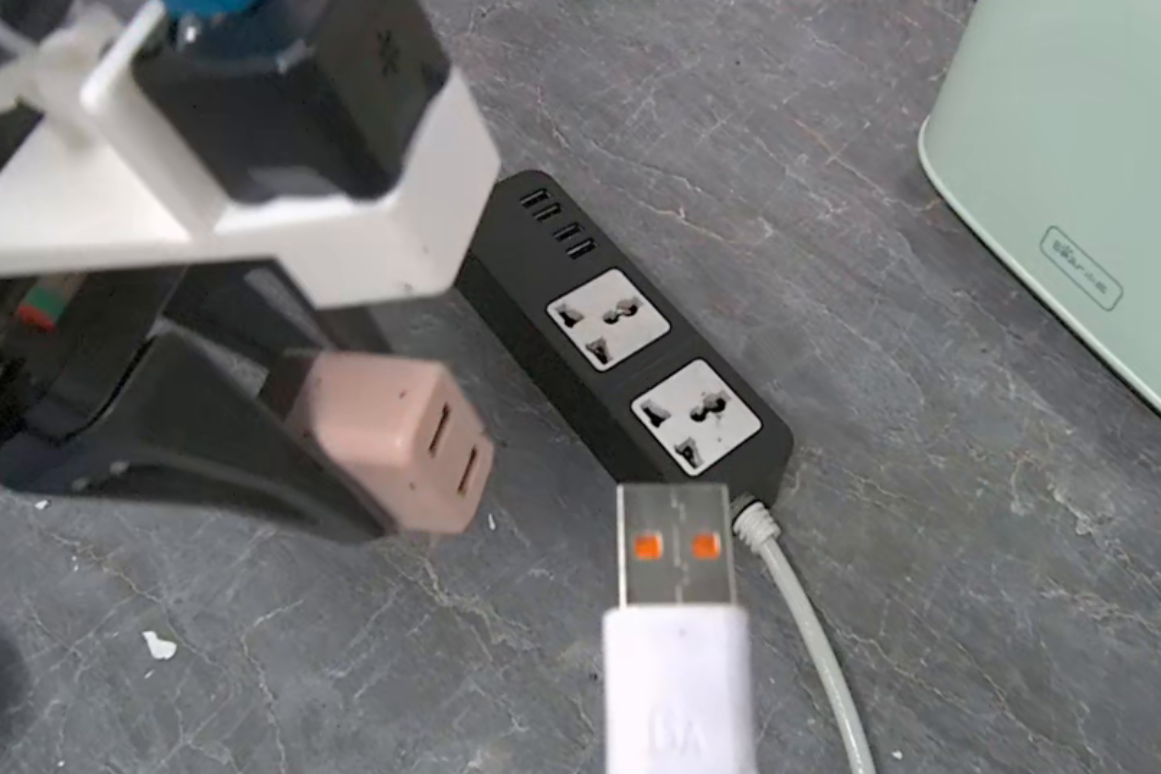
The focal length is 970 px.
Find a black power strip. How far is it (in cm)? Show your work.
Location: (637, 379)
Endpoints: (561, 413), (675, 307)
Apparent size = sqrt((675 - 561)^2 + (413 - 307)^2) = 156 px
Real size: about 5.5 cm
Depth = focal length * real size / apparent size = 970 * 5.5 / 156 = 34.2 cm
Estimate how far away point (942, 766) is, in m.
0.306
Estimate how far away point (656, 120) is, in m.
0.478
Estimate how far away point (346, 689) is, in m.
0.294
